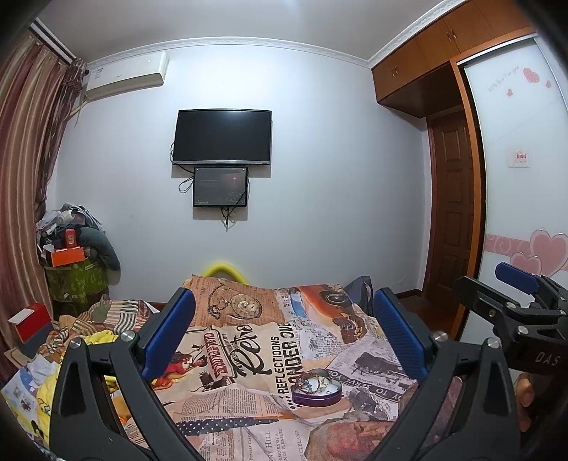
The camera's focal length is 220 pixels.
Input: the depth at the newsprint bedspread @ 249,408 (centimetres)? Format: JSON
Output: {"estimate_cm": 29.1}
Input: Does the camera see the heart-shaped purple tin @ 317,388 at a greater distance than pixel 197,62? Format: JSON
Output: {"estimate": false}
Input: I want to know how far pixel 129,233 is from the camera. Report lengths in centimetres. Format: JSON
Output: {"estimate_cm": 140.8}
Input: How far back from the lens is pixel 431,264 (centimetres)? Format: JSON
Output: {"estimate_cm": 192.7}
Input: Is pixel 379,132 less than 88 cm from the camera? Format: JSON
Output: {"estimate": false}
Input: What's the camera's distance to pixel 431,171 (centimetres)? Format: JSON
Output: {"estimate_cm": 189.8}
